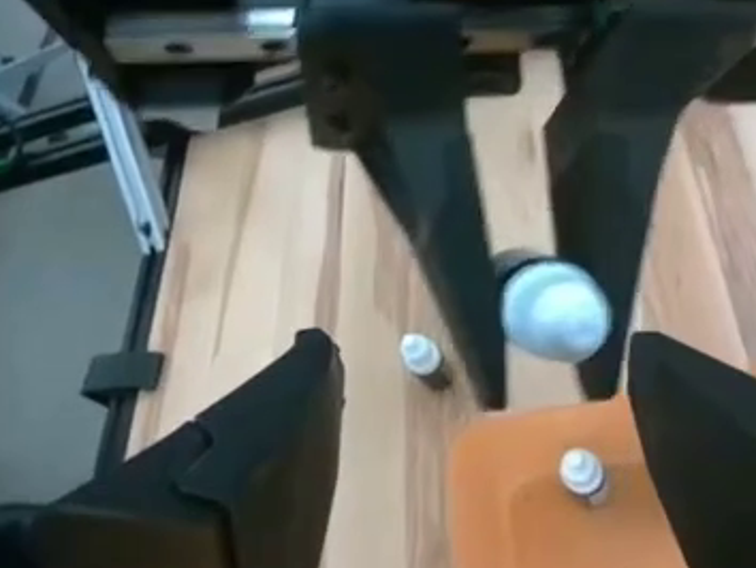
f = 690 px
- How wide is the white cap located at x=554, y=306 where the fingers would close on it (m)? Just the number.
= 0.019
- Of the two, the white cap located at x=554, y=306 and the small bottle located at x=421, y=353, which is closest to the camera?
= white cap
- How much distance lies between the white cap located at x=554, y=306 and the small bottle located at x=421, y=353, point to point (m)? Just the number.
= 0.240
